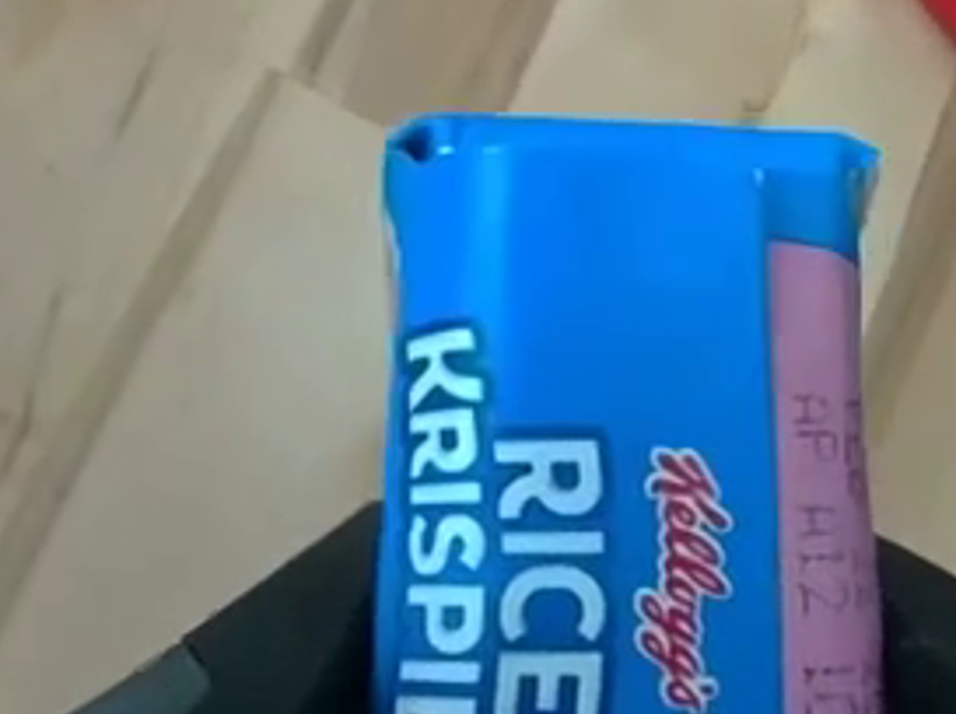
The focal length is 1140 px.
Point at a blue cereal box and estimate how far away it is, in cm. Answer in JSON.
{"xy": [625, 624], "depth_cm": 7.6}
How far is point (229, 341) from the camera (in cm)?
20.1
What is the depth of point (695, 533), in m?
0.078
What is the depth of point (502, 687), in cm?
7.4
